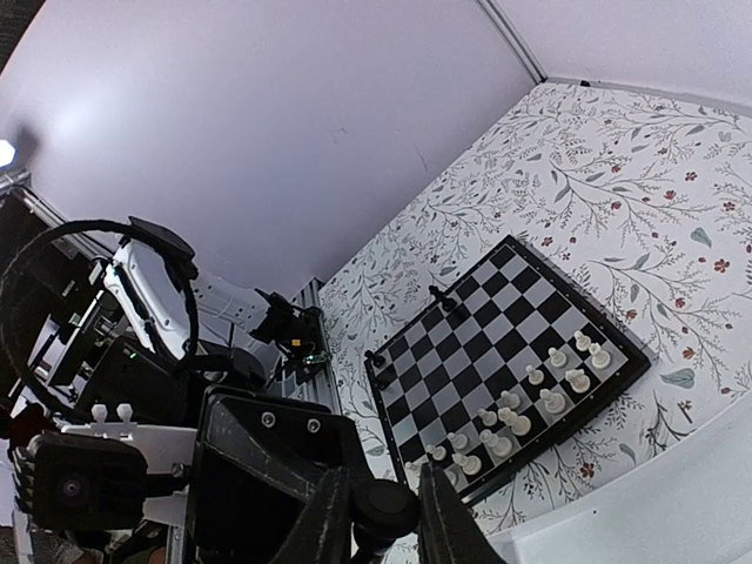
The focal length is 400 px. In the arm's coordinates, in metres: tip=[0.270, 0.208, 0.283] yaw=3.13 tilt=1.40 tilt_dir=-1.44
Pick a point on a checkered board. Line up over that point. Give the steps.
Checkered board: at (450, 364)
Spot straight below the gripper: (383, 484)
Gap right in the picture ≈ -0.107 m (as if seen from straight overhead; perspective puts the point's pixel right of the landing spot)
Gap up in the picture ≈ 0.263 m
Picture right, in the arm's axes = (cos(yaw), sin(yaw)) = (cos(3.13), sin(3.13)) = (-1.000, 0.012)
Picture up, in the arm's axes = (-sin(yaw), cos(yaw)) = (-0.012, -1.000)
Move = gap right · picture right + gap up · picture up = -0.107 · (-1.000, 0.012) + 0.263 · (-0.012, -1.000) = (0.104, -0.264) m
Target = tip + move = (0.270, 0.208) + (0.104, -0.264) = (0.374, -0.056) m
Distance to move = √(0.104² + (-0.264)²) = 0.284 m
Lined up before the move (within 0.02 m)? 0.284 ≥ 0.02, so no
